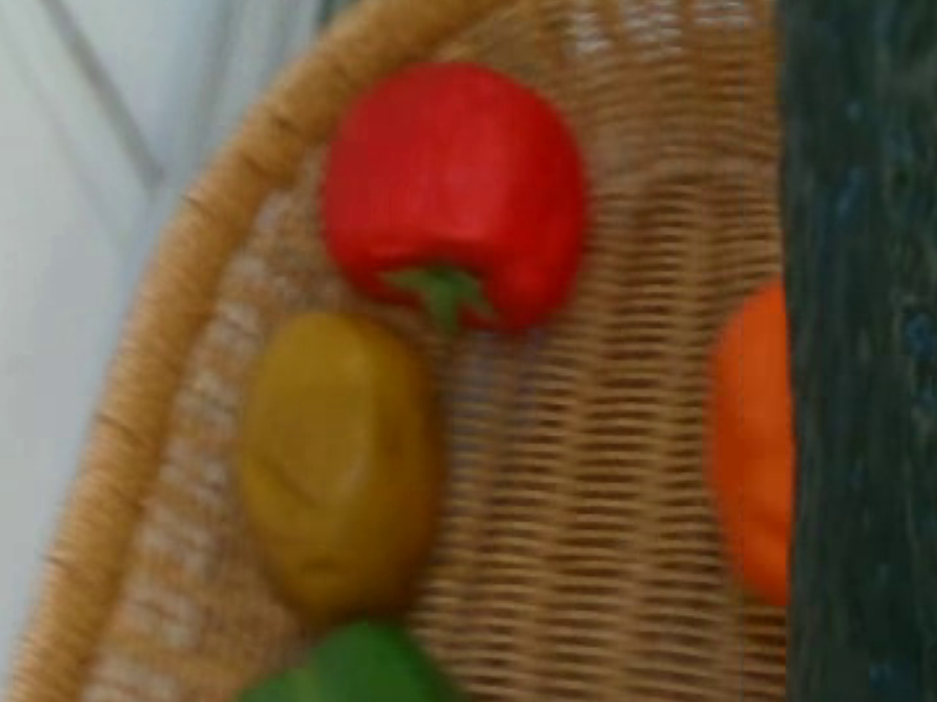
Sliding the red pepper over to the basket @ [583, 604] would move it in the image in this vertical direction: down.
toward the orange pumpkin, the camera-relative depth direction for the dark green cucumber: farther
toward the basket @ [583, 604], the camera-relative depth direction for the dark green cucumber: farther
To be in the horizontal centre of the wrist-camera image, the orange pumpkin would need to be nudged to the left.
Seen from the camera, the offset of the red pepper @ [455, 173] from the dark green cucumber @ [930, 640] is 8.5 centimetres left, 11.5 centimetres up and 26.4 centimetres forward.
Along the image's vertical axis, the red pepper is displaced from the orange pumpkin in this direction: up.
To reach the basket @ [583, 604], the dark green cucumber would have to move horizontally in the image, toward the left.
